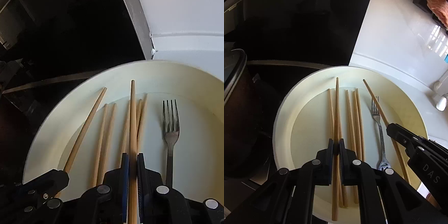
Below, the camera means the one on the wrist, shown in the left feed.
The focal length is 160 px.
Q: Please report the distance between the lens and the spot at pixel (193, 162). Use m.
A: Approx. 0.156 meters
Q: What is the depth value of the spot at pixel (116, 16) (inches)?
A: Approx. 9.5 inches
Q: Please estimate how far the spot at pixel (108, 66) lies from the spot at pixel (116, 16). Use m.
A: Approx. 0.131 meters
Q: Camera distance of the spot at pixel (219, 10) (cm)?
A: Approx. 20.7 centimeters
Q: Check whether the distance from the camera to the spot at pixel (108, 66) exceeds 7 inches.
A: Yes
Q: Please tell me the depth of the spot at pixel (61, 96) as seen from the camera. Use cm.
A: Approx. 40.2 centimeters
